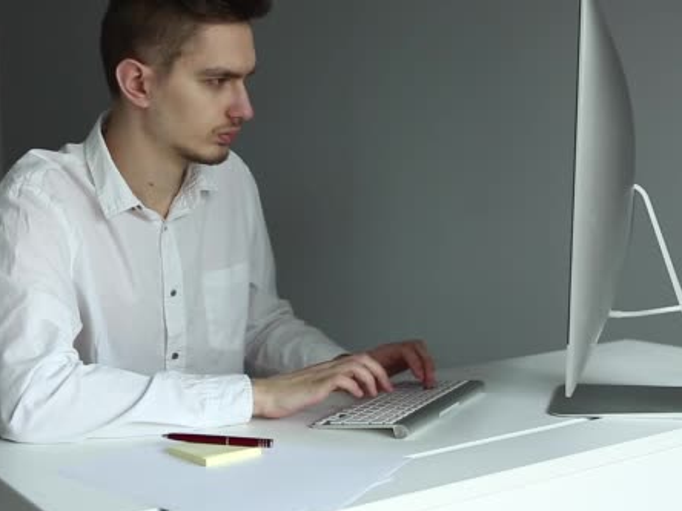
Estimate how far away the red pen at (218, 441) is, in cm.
113.8
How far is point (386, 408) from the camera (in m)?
1.258
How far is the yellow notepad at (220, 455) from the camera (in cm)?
109.2
